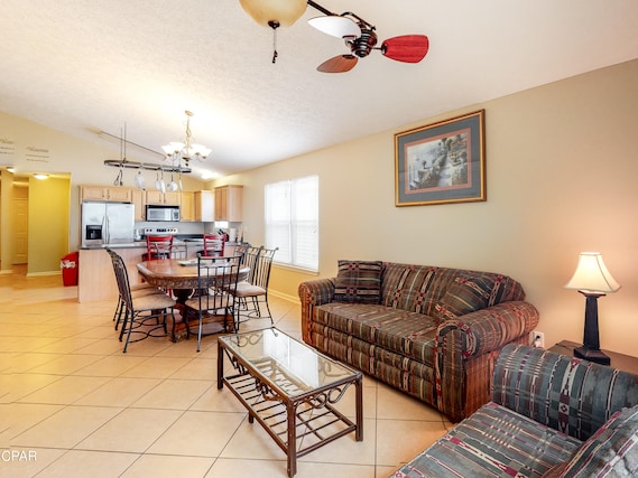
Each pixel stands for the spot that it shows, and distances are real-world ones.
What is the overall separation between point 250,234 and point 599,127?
17.8 ft

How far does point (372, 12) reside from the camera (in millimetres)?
2137

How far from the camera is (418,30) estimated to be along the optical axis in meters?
2.20

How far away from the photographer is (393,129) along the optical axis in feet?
11.7

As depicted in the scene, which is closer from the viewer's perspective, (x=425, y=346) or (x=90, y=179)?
(x=425, y=346)

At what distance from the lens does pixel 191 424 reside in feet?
6.66

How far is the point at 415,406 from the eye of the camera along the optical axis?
7.46 ft

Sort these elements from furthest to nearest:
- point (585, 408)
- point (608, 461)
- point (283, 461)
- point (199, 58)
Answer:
1. point (199, 58)
2. point (283, 461)
3. point (585, 408)
4. point (608, 461)

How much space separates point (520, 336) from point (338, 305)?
1.53 metres

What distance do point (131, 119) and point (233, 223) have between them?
2.74 metres

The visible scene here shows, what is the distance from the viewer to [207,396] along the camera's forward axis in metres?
2.37

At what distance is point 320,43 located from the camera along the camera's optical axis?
255cm

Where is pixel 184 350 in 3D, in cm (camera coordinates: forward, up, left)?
(323, -113, 136)

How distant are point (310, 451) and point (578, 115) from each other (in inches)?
113

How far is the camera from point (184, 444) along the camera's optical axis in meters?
1.85

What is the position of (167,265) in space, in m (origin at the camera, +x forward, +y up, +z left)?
(3.82, -0.32, 1.82)

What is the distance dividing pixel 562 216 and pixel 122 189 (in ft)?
25.7

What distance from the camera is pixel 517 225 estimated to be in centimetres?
268

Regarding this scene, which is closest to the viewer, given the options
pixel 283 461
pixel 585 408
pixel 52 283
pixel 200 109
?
pixel 585 408

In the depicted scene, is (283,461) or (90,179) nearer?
(283,461)

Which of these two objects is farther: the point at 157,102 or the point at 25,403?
the point at 157,102

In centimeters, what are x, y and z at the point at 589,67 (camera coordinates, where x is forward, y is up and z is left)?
(225, 119, -187)

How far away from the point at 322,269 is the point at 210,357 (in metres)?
2.06
